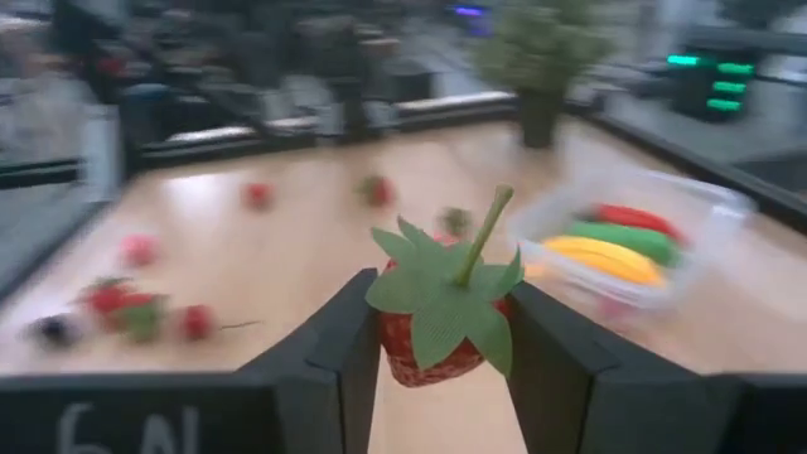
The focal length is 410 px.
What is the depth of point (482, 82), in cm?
53.6
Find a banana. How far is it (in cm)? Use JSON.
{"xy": [603, 256], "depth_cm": 30.0}
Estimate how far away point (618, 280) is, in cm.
25.5
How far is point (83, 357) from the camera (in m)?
0.309
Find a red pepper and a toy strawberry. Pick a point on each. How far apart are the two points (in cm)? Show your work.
Red pepper: pixel (628, 216), depth ≈ 35.4 cm
Toy strawberry: pixel (438, 291), depth ≈ 8.6 cm
Difference in the image plane ≈ 19.2 cm
Depth difference = 35.4 - 8.6 = 26.8 cm
Straight-line distance = √(difference in the image plane² + depth difference²) = √(19.2² + 26.8²) = 33.0 cm
